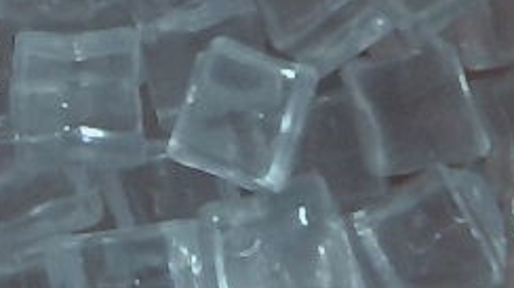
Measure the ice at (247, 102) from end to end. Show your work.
Actual size ≈ 2.4 cm
Opposite edges: (223, 178), (264, 52)
Size in the image = √((264 - 223)² + (178 - 52)²) = 133 px
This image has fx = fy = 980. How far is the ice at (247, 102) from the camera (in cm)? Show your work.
Distance = focal length · actual size / size in the image = 980 · 2.4 / 133 = 17.7 cm
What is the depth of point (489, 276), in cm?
17.1
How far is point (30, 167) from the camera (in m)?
0.185
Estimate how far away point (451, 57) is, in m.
0.176
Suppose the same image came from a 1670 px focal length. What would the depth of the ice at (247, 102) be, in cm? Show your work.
Distance = focal length · actual size / size in the image = 1670 · 2.4 / 133 = 30.1 cm
